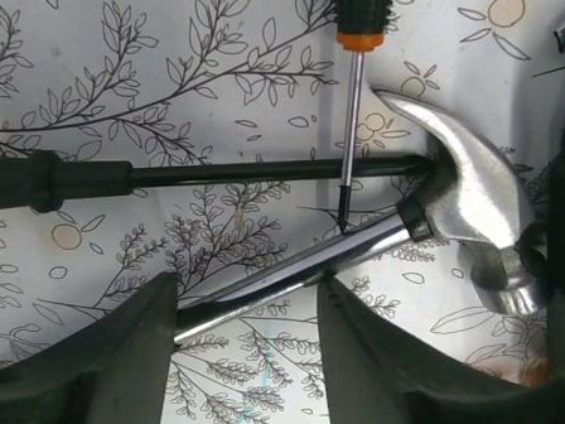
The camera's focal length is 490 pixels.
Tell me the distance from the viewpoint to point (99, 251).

0.147 meters.

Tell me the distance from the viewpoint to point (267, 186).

0.139 meters.

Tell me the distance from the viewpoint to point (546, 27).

0.123 meters.

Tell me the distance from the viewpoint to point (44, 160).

0.123 meters.

